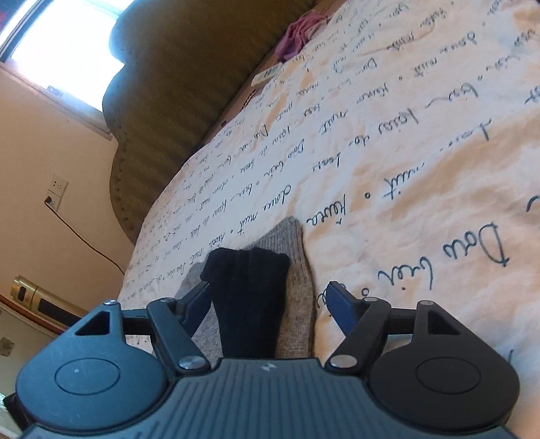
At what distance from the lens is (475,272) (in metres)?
0.108

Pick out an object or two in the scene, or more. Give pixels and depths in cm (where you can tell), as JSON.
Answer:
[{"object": "bright window", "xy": [68, 47]}, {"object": "black cable", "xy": [79, 236]}, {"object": "black ribbed knit sock", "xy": [247, 299]}, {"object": "grey ribbed knit sock", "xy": [299, 271], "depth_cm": 22.0}, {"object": "crumpled pink garment", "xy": [299, 33], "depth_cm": 65.7}, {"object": "olive ribbed upholstered headboard", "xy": [189, 81], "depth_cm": 102.6}]

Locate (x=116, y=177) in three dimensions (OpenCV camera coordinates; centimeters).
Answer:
(-68.5, -19.3, 99.2)

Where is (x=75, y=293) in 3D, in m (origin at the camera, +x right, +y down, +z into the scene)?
(-0.980, 0.363, 0.972)

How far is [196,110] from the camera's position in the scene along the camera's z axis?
1084 mm

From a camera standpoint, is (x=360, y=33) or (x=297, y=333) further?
(x=360, y=33)

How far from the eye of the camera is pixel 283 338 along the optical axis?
19.6cm

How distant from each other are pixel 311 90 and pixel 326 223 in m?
0.264

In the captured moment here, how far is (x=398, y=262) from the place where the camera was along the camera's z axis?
154 mm

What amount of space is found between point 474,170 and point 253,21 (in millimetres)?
1415

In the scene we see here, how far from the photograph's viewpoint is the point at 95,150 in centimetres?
95.4

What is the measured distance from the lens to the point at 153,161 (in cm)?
105.1

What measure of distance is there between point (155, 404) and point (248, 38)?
1.440m

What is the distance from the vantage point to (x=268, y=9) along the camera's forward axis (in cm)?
108.3

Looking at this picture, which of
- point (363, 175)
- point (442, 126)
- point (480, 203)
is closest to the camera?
point (480, 203)

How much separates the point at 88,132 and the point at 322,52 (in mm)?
1073

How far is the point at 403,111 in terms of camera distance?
20.6cm

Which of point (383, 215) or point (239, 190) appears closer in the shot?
point (383, 215)
